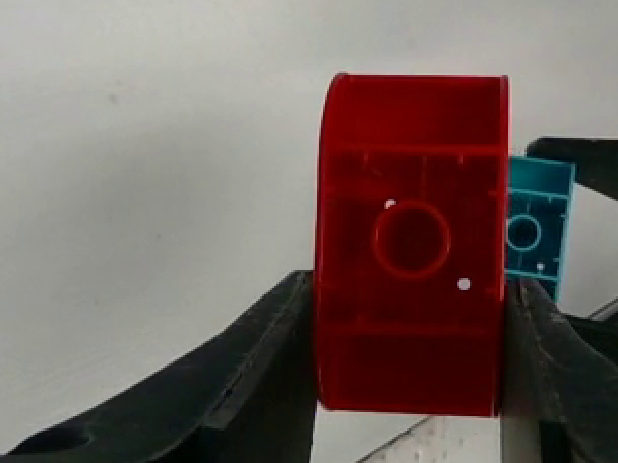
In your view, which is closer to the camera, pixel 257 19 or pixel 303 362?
pixel 303 362

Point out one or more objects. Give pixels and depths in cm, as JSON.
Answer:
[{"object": "red brick", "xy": [413, 246], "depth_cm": 13.8}]

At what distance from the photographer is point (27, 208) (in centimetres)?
34.4

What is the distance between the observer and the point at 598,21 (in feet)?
1.792

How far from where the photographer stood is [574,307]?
0.629 meters

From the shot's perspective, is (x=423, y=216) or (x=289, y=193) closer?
(x=423, y=216)

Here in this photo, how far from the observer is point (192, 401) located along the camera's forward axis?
0.293ft

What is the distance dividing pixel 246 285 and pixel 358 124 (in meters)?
0.287

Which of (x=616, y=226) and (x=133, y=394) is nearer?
(x=133, y=394)

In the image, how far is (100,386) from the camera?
388 mm

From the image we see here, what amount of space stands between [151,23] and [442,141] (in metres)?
0.245

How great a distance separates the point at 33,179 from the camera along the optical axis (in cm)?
34.2

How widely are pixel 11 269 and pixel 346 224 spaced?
0.244 meters

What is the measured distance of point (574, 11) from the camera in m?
0.526

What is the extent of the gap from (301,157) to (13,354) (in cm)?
16.3

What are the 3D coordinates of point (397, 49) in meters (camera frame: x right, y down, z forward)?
(0.050, -0.102, 0.439)

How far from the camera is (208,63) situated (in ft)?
1.227

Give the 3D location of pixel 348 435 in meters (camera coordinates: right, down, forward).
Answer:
(0.026, 0.127, 0.504)
